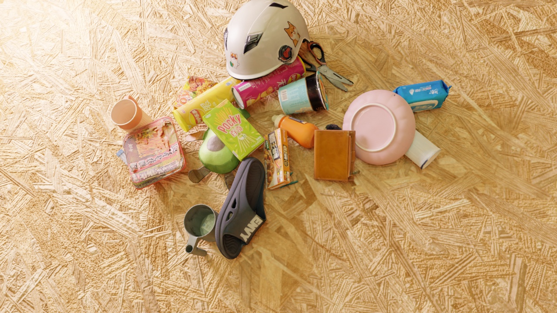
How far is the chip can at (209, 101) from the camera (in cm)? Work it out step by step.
Edge pixels: (176, 120), (240, 80)
Real size parallel to the image plane ≈ 21.8 cm
Apparent size = sqrt((240 - 176)^2 + (120 - 80)^2) = 75 px
Focal length ≈ 400 px
Distance = focal length * real size / apparent size = 400 * 21.8 / 75 = 116.3 cm
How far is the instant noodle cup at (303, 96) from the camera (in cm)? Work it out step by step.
Edge pixels: (279, 102), (325, 90)
Real size parallel to the image plane ≈ 13.1 cm
Apparent size = sqrt((325 - 279)^2 + (102 - 90)^2) = 48 px
Distance = focal length * real size / apparent size = 400 * 13.1 / 48 = 109.2 cm
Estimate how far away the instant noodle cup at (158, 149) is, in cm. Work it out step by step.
Edge pixels: (143, 126), (161, 179)
Real size parallel to the image plane ≈ 16.2 cm
Apparent size = sqrt((161 - 143)^2 + (179 - 126)^2) = 56 px
Distance = focal length * real size / apparent size = 400 * 16.2 / 56 = 115.7 cm
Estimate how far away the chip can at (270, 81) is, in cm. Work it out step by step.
Edge pixels: (235, 99), (304, 63)
Real size parallel to the image plane ≈ 22.1 cm
Apparent size = sqrt((304 - 235)^2 + (99 - 63)^2) = 78 px
Distance = focal length * real size / apparent size = 400 * 22.1 / 78 = 113.3 cm
